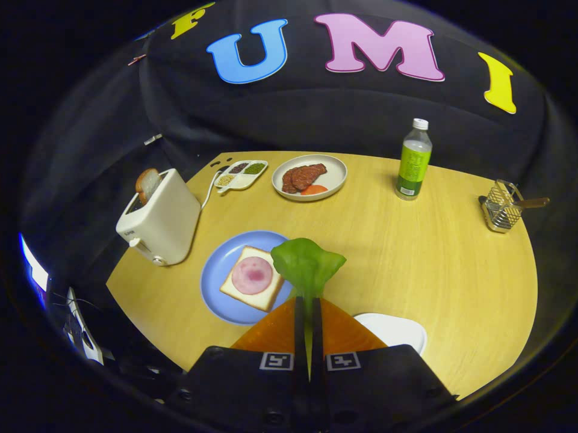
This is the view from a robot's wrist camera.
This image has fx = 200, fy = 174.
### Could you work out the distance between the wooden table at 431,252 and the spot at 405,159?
223 millimetres

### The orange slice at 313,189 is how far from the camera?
484 millimetres

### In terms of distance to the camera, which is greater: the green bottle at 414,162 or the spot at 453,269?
the green bottle at 414,162

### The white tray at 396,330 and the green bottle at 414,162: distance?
356 millimetres

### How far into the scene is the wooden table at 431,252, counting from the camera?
293 millimetres

